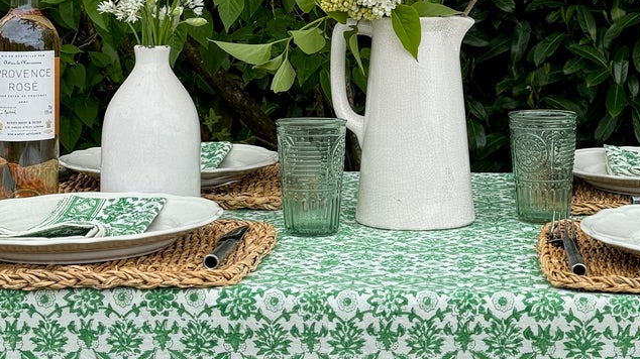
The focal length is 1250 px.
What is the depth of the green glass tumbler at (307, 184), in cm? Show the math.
Edge pixels: (310, 118), (313, 236)
Physical span ~ 12.5 cm
Span in the image = sqrt((313 - 310)**2 + (236 - 118)**2) = 118 px
Depth = focal length * physical span / span in the image = 1250 * 12.5 / 118 = 132.4 cm
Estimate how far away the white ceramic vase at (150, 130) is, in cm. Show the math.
Edge pixels: (150, 46), (150, 193)
Physical span ~ 17.0 cm
Span in the image = 193 - 46 = 147 px
Depth = focal length * physical span / span in the image = 1250 * 17.0 / 147 = 144.6 cm
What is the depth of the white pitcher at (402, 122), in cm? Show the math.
Edge pixels: (387, 17), (387, 229)
Physical span ~ 23.3 cm
Span in the image = 229 - 17 = 212 px
Depth = focal length * physical span / span in the image = 1250 * 23.3 / 212 = 137.4 cm
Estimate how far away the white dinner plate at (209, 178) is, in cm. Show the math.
Edge pixels: (61, 166), (276, 162)
Physical span ~ 28.6 cm
Span in the image = sqrt((276 - 61)**2 + (166 - 162)**2) = 215 px
Depth = focal length * physical span / span in the image = 1250 * 28.6 / 215 = 166.3 cm
